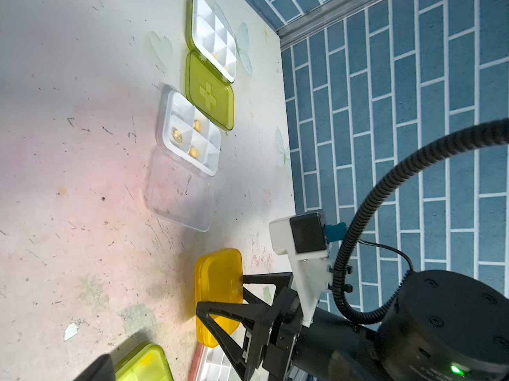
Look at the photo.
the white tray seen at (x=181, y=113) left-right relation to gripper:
left
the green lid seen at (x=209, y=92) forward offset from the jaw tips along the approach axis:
30.5 centimeters
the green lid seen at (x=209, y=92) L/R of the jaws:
left
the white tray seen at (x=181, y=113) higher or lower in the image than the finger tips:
higher
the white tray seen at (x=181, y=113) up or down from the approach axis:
up
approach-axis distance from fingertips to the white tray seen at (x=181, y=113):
23.7 centimeters
